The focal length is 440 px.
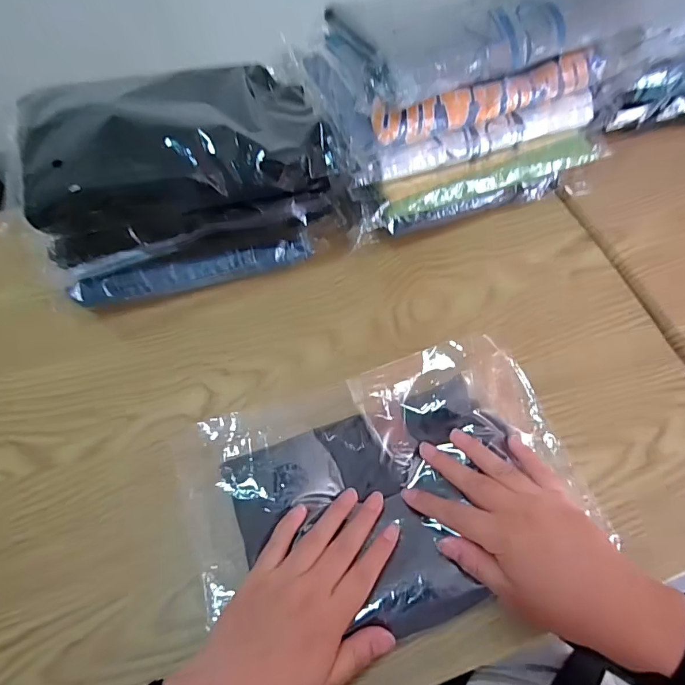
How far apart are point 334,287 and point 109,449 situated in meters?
0.26

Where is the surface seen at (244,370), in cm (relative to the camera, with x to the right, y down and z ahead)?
(-9.3, 2.7, 42.1)

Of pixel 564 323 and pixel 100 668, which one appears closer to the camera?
pixel 100 668

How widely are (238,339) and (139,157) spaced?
0.18 meters

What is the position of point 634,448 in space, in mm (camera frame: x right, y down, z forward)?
(248, 89, 365)

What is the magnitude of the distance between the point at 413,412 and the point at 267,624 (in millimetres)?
177

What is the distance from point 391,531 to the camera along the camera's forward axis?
0.32 meters

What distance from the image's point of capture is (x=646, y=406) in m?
0.38

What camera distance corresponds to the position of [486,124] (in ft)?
1.38

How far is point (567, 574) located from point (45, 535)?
39.8cm

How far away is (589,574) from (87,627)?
0.36 meters

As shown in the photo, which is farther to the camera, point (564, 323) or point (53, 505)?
point (564, 323)

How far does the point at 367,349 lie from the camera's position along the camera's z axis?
1.382 ft

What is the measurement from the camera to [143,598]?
342mm

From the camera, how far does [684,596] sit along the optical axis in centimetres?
24.7

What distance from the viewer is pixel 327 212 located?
0.41 m

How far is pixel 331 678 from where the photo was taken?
26.6 cm

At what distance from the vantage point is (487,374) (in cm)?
37.4

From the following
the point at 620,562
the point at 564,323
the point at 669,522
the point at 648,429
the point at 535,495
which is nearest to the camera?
the point at 620,562

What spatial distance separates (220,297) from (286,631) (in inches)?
12.09

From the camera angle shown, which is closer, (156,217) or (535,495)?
(535,495)

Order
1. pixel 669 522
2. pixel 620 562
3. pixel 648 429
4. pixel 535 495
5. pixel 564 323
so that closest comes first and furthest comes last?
pixel 620 562, pixel 535 495, pixel 669 522, pixel 648 429, pixel 564 323

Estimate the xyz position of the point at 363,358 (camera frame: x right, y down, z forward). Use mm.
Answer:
(21, 15, 417)
